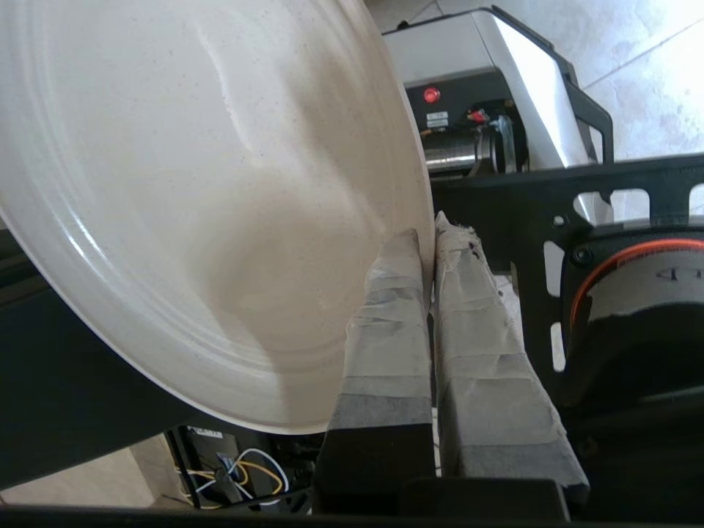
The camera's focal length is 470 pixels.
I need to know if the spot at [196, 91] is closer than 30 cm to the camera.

Yes

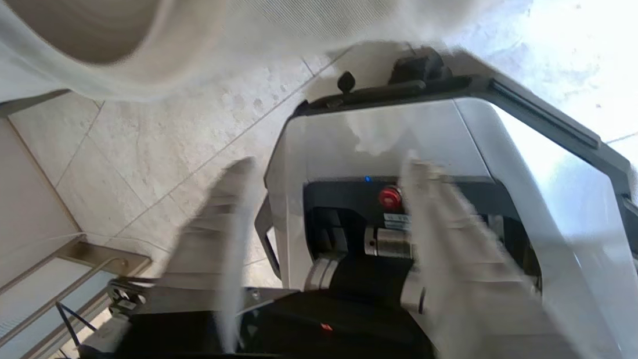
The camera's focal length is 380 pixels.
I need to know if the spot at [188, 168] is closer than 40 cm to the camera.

No

